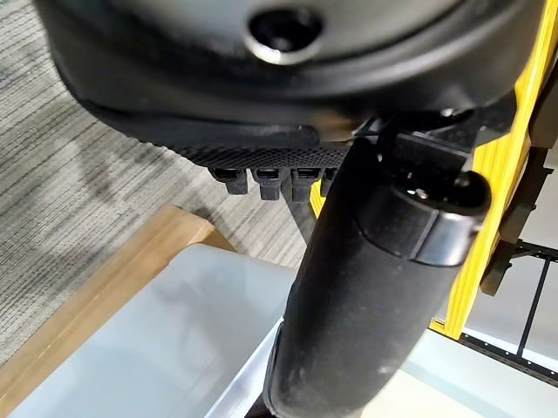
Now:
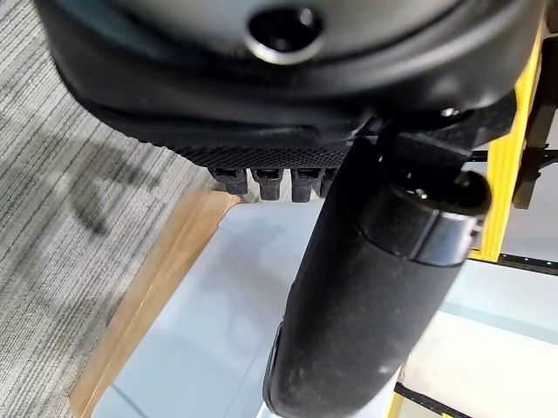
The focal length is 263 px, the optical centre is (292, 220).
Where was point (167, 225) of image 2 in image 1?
[135, 236]
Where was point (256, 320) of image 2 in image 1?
[187, 370]
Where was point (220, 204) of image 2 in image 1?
[191, 228]
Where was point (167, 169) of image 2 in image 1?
[150, 182]
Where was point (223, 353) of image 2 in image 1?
[143, 399]
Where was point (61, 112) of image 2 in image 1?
[53, 108]
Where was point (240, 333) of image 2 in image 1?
[166, 380]
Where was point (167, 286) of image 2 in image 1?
[114, 303]
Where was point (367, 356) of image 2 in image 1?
on the gripper
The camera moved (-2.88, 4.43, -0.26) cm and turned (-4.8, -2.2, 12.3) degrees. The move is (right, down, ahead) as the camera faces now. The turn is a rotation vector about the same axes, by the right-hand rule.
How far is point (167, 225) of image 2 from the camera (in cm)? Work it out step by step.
Same point in image 1: (135, 236)
Lens distortion: small
Without the rotation = (135, 236) rotated by (4.8, 2.2, -12.3) degrees = (154, 245)
Disparity in y = 245 - 225 = 20 px
Pixels from centre = 245 - 220 = 25 px
Depth = (focal length × move down - pixels from centre × move ahead) / disparity = (263 × 4.43 - 25 × (-0.26)) / 20 = (1165.09 - (-6.5)) / 20 = 1171.59 / 20 = 58.6 cm
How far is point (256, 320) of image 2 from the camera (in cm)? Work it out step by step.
Same point in image 1: (187, 370)
Lens distortion: small
Without the rotation = (187, 370) rotated by (4.8, 2.2, -12.3) degrees = (233, 357)
Disparity in y = 357 - 320 = 37 px
Pixels from centre = 357 - 220 = 137 px
Depth = (focal length × move down - pixels from centre × move ahead) / disparity = (263 × 4.43 - 137 × (-0.26)) / 37 = (1165.09 - (-35.62)) / 37 = 1200.71 / 37 = 32.5 cm
